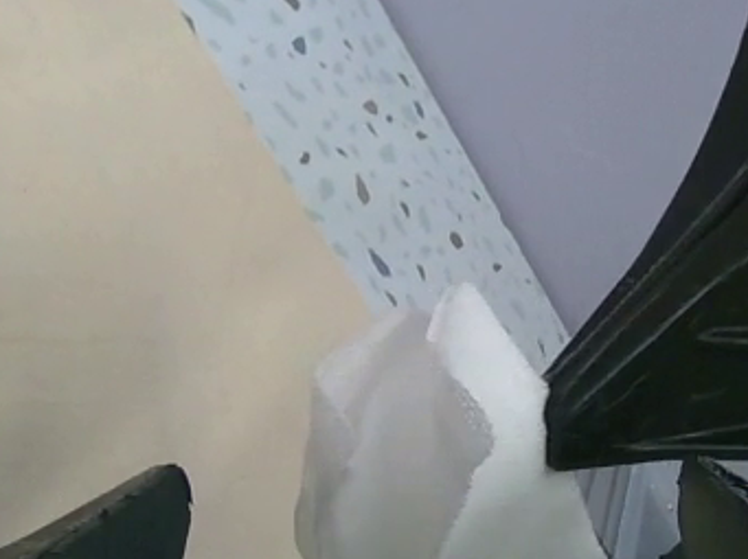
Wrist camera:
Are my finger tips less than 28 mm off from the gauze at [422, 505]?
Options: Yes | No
Yes
